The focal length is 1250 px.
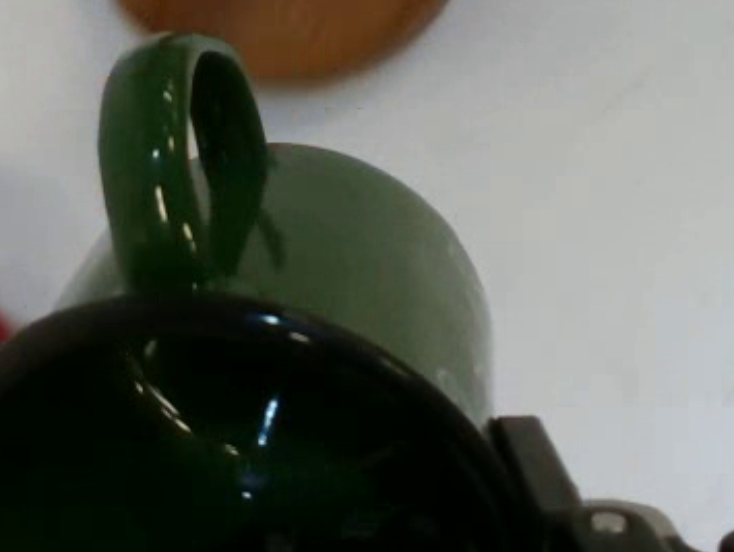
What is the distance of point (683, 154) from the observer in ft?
1.409

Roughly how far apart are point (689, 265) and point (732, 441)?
5.8 cm

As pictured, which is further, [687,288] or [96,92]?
[96,92]

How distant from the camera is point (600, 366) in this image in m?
0.421

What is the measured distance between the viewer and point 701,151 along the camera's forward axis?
0.428 metres

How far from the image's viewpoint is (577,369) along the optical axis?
1.383ft

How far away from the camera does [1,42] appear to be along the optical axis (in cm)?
48.2

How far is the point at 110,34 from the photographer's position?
474 mm

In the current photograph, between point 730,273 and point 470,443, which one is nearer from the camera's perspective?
point 470,443

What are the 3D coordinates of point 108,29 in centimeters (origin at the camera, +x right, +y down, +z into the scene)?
(-9.9, -9.5, 47.5)

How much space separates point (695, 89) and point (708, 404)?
10.5 cm

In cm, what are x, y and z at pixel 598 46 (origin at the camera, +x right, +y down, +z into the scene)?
(7.9, -7.9, 44.1)

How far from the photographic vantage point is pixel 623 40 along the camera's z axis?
1.445 feet

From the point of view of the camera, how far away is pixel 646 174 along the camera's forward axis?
430mm

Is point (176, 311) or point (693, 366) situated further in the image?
point (693, 366)

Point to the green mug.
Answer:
[300, 317]

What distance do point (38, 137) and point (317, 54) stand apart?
0.115m

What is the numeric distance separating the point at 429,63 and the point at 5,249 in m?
0.173
